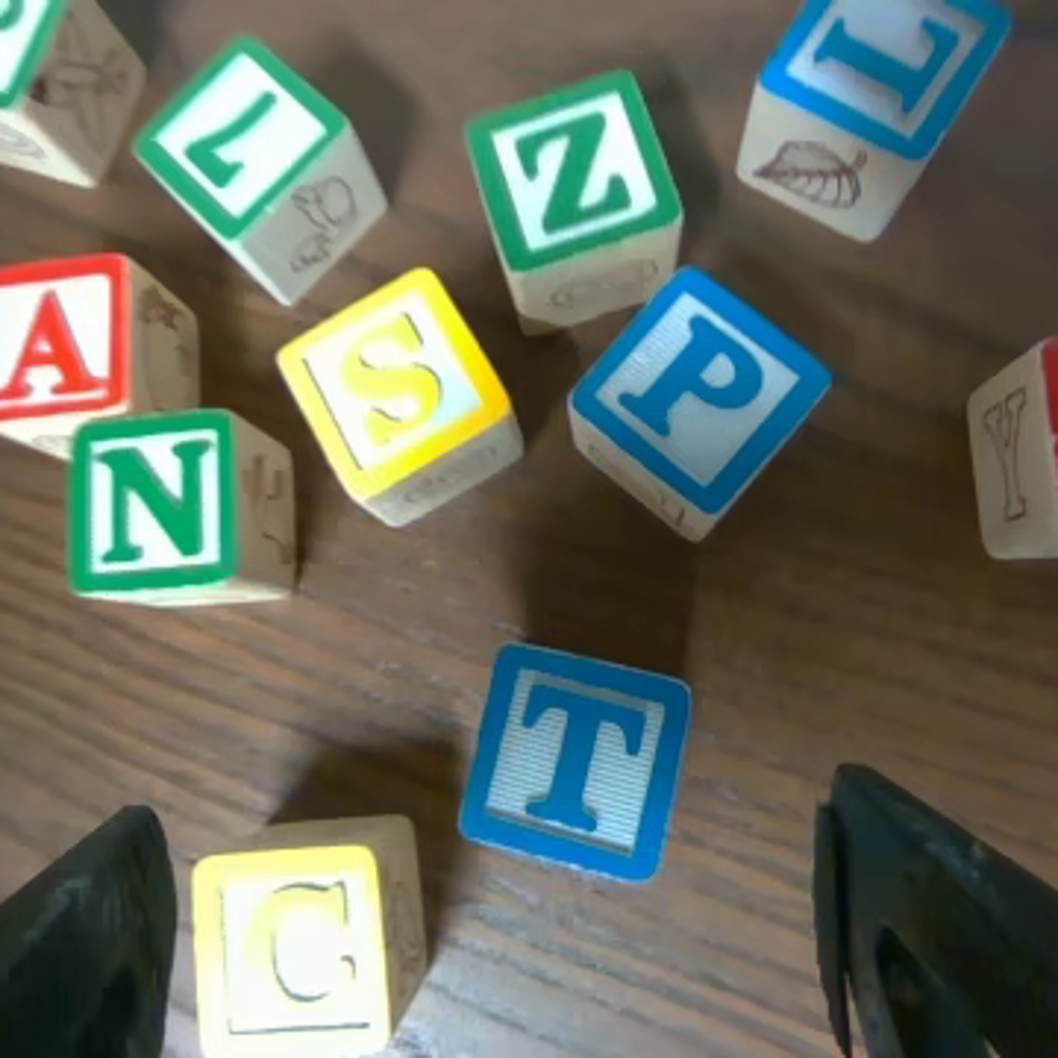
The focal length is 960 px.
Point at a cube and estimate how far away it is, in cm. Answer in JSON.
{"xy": [392, 377], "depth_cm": 15.5}
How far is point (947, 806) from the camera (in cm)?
16.1
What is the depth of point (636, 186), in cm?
15.4
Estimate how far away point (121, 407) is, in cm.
16.2
